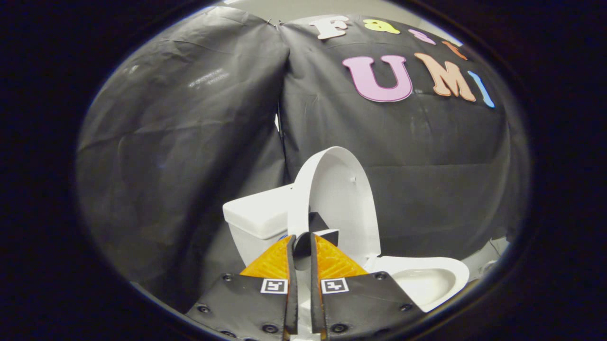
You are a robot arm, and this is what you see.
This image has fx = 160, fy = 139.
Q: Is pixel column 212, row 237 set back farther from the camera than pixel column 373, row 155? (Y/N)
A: N
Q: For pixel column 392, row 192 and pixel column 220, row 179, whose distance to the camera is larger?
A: pixel column 392, row 192
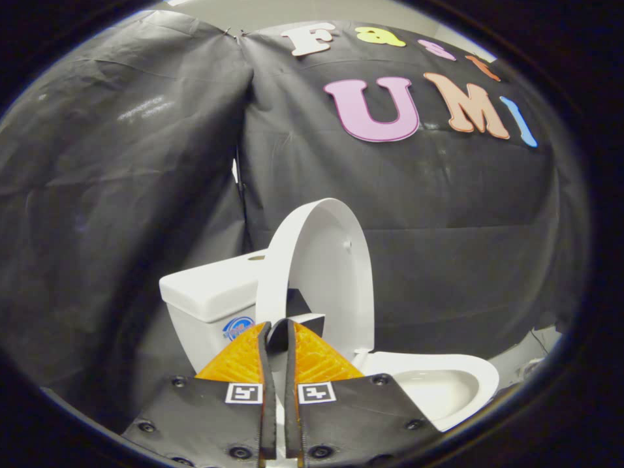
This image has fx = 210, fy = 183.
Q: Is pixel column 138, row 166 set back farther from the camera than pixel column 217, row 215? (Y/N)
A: N
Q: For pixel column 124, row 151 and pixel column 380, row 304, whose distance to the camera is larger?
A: pixel column 380, row 304
